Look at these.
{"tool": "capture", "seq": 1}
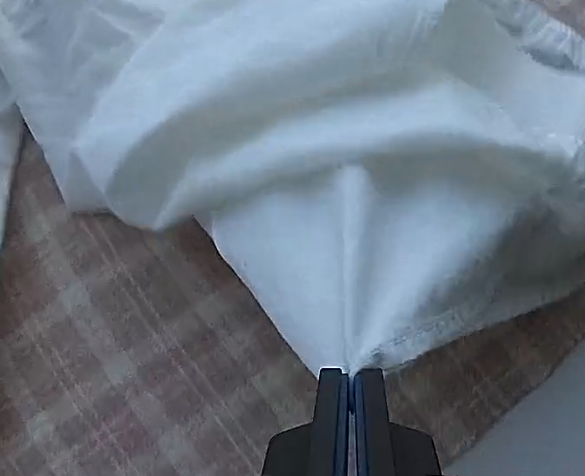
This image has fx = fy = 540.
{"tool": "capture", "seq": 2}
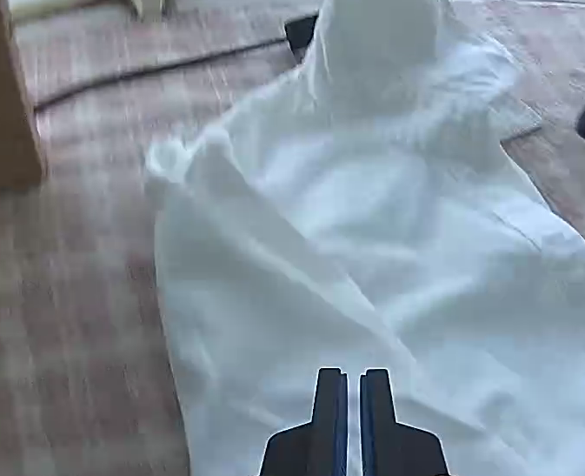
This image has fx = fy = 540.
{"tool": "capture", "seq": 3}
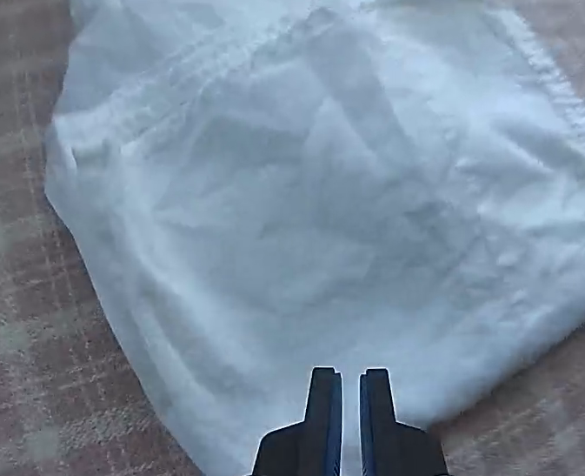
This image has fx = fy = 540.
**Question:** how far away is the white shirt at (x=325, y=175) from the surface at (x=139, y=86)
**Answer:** roughly 8.7 centimetres

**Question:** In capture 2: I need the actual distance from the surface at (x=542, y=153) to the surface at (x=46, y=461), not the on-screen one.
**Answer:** I get 36.6 centimetres.

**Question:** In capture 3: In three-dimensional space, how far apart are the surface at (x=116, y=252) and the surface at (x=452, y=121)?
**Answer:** I get 15.6 centimetres.

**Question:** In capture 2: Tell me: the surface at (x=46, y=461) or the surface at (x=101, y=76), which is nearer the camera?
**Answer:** the surface at (x=46, y=461)

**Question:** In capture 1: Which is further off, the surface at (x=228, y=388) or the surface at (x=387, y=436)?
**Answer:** The more distant is the surface at (x=228, y=388).

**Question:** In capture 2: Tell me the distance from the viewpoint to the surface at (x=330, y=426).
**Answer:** It's about 10.0 centimetres away.

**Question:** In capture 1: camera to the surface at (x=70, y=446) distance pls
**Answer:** It's 23.8 centimetres away.

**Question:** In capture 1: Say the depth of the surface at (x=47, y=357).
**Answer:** Roughly 25.1 centimetres from the viewpoint.

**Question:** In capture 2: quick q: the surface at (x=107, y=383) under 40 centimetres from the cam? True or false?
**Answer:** True.

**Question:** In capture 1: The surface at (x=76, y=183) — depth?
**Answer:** 25.6 centimetres or so.

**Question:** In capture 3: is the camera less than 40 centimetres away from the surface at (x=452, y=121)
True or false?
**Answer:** True.

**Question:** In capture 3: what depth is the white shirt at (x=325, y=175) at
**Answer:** 20.3 centimetres from the camera.

